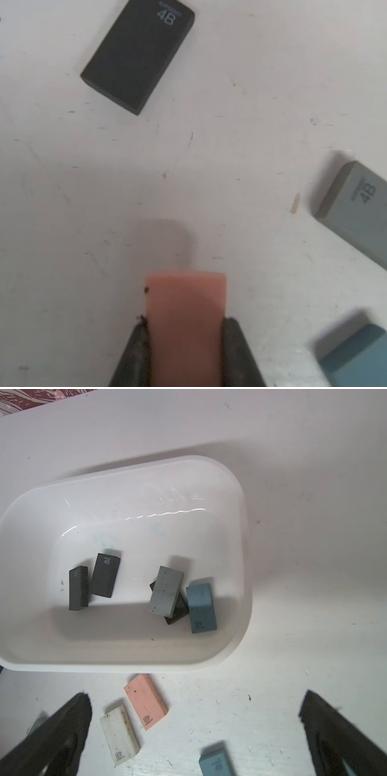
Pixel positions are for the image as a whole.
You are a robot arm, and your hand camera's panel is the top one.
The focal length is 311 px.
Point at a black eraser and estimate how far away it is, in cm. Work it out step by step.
Location: (138, 47)
Opposite edges: (110, 29), (168, 65)
Span in the image = sqrt((168 - 110)^2 + (65 - 29)^2) = 68 px
Actual span: about 2.6 cm
Distance from the camera = focal length * actual span / span in the image = 311 * 2.6 / 68 = 11.9 cm
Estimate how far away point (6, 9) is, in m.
0.128
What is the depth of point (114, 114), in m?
0.123
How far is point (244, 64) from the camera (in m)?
0.128
